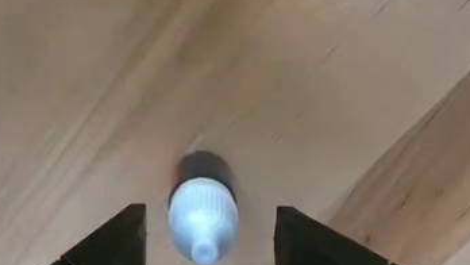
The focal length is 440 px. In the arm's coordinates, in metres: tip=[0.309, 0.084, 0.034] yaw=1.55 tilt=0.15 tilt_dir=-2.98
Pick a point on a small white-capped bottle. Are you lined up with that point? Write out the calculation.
Small white-capped bottle: pixel (203, 217)
Where the gripper would land: (218, 228)
Offset right in the image ~ -0.004 m
Offset up in the image ~ 0.005 m
Image right, in the arm's axes = (cos(yaw), sin(yaw)) = (cos(1.55), sin(1.55)) = (0.021, 1.000)
Image up, in the arm's axes = (-sin(yaw), cos(yaw)) = (-1.000, 0.021)
Move = offset right * image right + offset up * image up = -0.004 * (0.021, 1.000) + 0.005 * (-1.000, 0.021) = (-0.005, -0.004) m
Target = tip + move = (0.309, 0.084) + (-0.005, -0.004) = (0.304, 0.080) m
Length of the move = sqrt((-0.005)**2 + (-0.004)**2) = 0.006 m
Lined up (within 0.02 m)? 0.006 < 0.02, so yes
